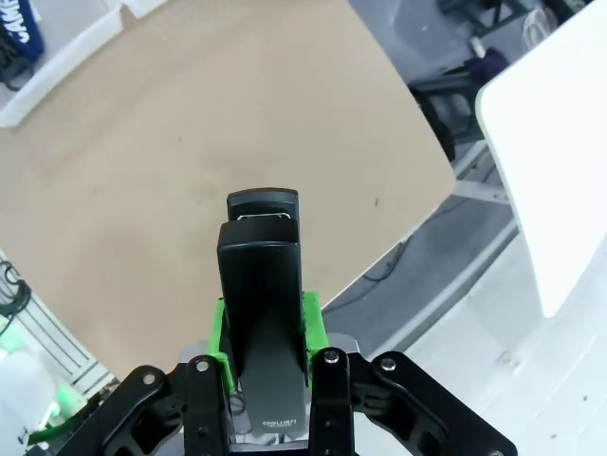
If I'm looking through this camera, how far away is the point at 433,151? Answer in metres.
0.50 metres
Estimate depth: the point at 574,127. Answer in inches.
24 inches
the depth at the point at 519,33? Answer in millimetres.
1570 millimetres
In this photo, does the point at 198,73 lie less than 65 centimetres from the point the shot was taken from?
yes
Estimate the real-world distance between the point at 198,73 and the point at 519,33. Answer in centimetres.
215 centimetres
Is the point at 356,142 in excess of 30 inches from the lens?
no
